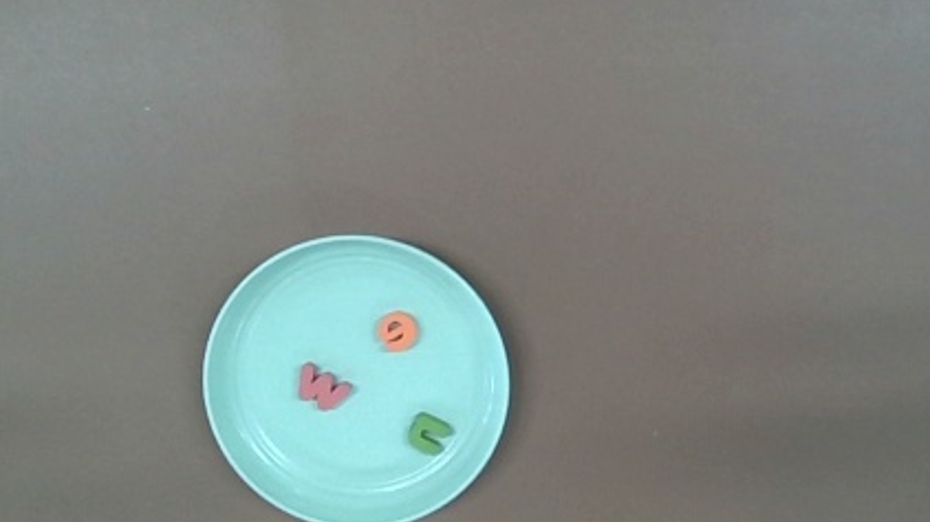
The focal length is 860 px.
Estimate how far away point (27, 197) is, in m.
0.56
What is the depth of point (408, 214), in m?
0.56
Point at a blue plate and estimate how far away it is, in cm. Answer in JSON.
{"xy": [371, 454], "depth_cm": 58.4}
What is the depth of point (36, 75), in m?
0.55
